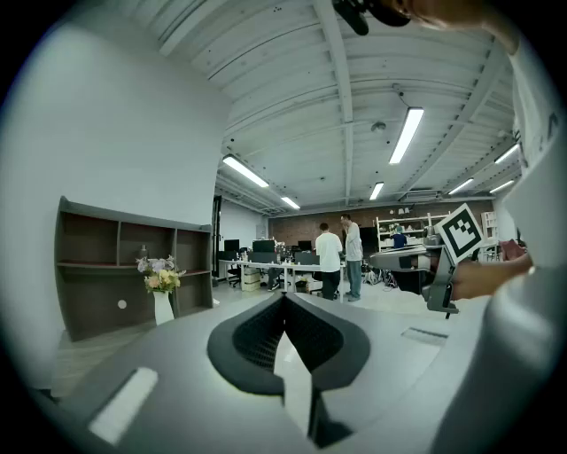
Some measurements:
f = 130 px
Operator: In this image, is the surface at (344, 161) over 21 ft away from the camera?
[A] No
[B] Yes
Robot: A
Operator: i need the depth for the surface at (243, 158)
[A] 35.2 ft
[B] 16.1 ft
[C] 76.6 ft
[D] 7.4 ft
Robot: D
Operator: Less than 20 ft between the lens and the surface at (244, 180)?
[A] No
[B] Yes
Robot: B
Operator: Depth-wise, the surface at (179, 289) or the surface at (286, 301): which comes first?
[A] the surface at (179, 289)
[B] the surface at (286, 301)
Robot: B
